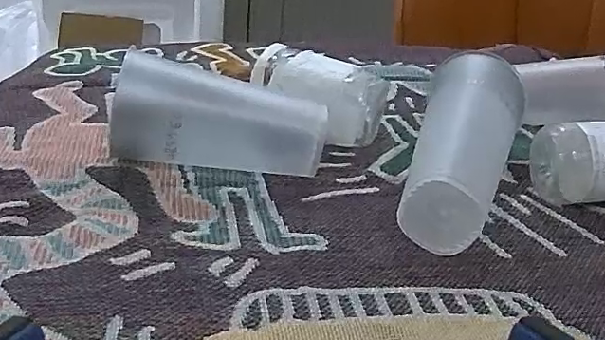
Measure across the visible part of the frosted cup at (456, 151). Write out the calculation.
Physical size ≈ 6.3 cm
Edge pixels: (418, 139), (505, 167)
Size in the image = sqrt((505 - 418)^2 + (167 - 139)^2) = 91 px
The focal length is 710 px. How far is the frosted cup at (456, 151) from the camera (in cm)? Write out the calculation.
Distance from the camera = focal length * physical size / size in the image = 710 * 6.3 / 91 = 49.2 cm
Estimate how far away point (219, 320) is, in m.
0.365
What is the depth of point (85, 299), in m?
0.370
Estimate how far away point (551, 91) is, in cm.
62.0
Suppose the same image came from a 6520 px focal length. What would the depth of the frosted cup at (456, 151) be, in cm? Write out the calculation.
Distance from the camera = focal length * physical size / size in the image = 6520 * 6.3 / 91 = 451.4 cm
